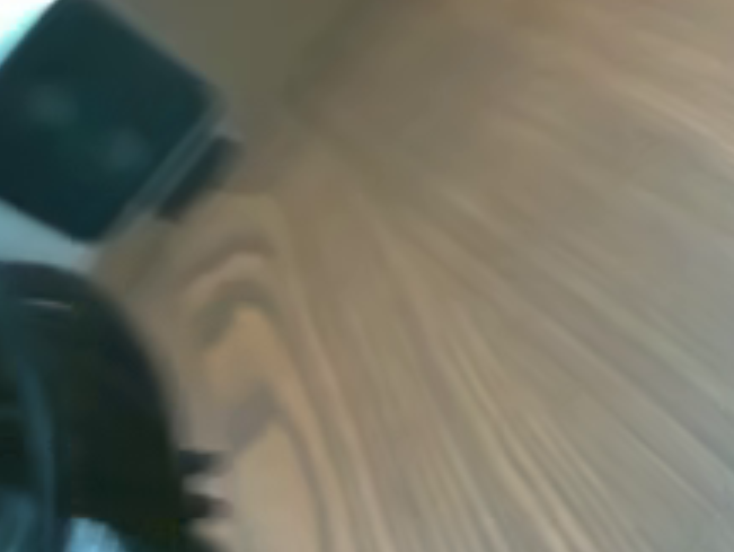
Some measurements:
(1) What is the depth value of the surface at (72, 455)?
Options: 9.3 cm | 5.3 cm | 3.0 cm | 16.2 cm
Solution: 16.2 cm
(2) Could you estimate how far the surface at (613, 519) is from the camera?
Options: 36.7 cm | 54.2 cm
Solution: 36.7 cm
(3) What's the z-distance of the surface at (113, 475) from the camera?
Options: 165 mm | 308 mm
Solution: 165 mm
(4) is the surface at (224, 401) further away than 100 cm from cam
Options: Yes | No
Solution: No
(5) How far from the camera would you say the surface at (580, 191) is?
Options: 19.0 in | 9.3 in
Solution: 19.0 in
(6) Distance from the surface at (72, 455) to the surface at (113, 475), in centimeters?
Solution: 0.7 cm
